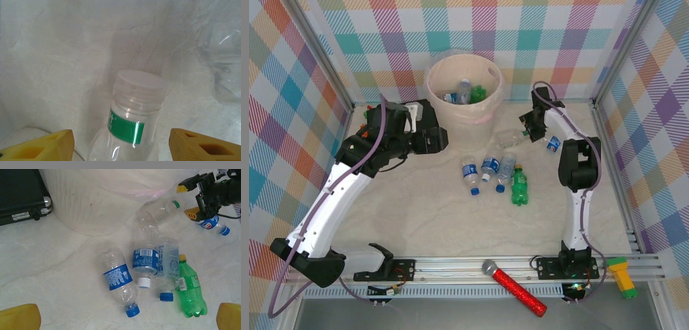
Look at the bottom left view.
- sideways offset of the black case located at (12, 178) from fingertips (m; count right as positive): -0.235
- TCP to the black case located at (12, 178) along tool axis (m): 0.317
